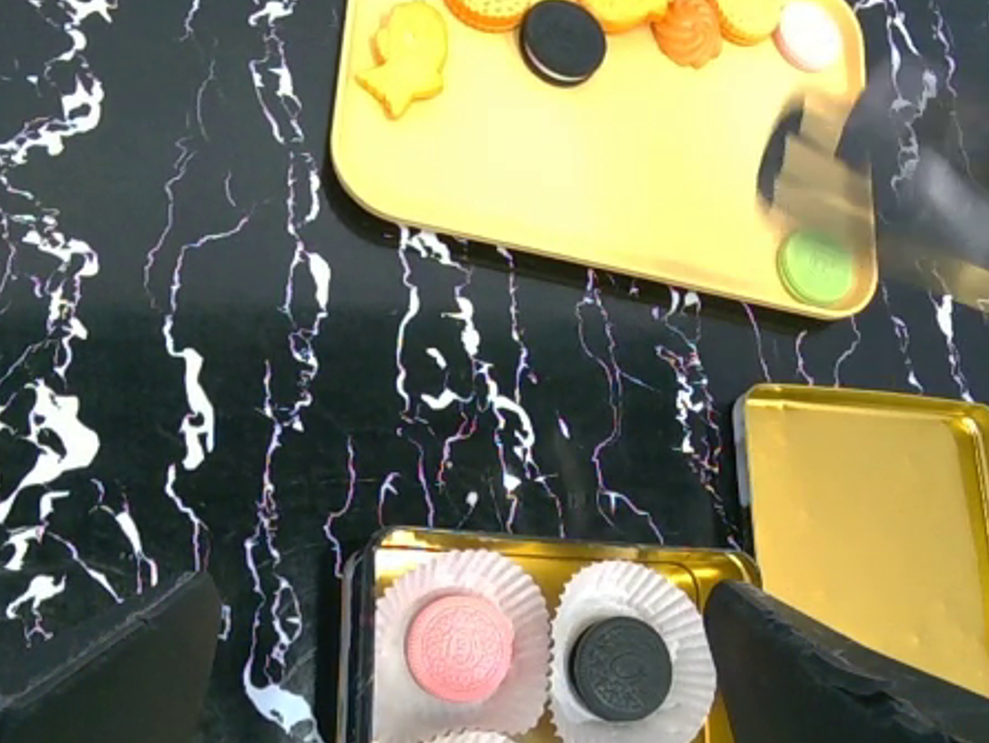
Which way, left or right, would the pink cookie at 462,635 travel in the picture if someone kicked it straight away from the black cookie at 619,664?
=> left
Which word wrongly describes where the pink cookie at 462,635 is relative to the black cookie at 619,664, right or left?
=> right
